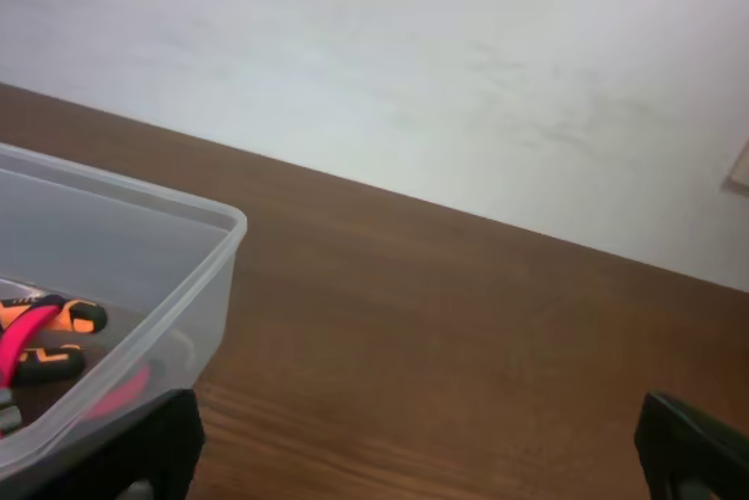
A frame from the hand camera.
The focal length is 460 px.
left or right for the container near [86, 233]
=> left
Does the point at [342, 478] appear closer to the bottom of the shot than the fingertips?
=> yes
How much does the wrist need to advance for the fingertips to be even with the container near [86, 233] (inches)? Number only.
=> 7.9
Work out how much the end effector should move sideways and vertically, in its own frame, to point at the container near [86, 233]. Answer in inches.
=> left: 8.6, then down: 1.8
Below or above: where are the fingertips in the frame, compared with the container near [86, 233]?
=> below
